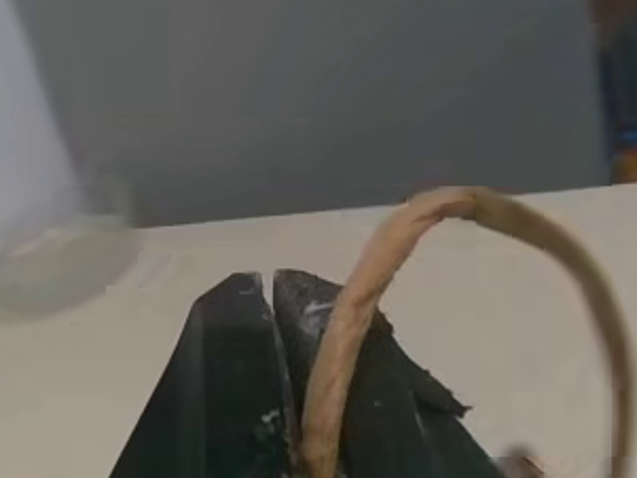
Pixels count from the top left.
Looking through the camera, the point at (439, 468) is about 2.6 inches away.
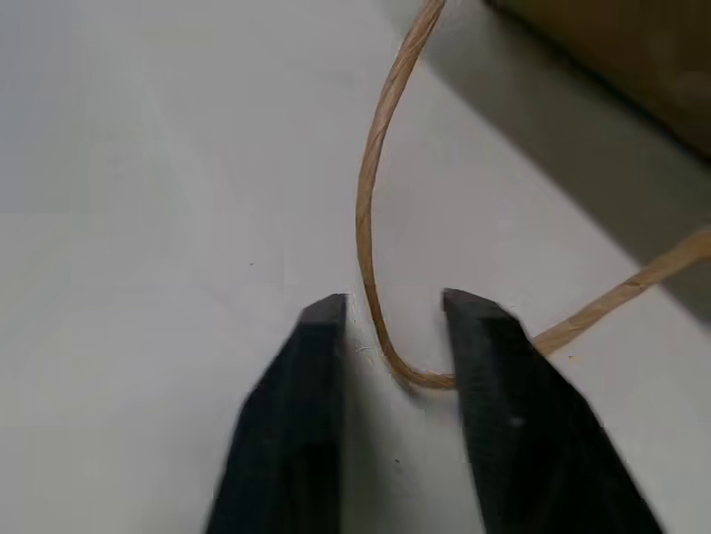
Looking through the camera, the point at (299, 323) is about 3.1 inches away.
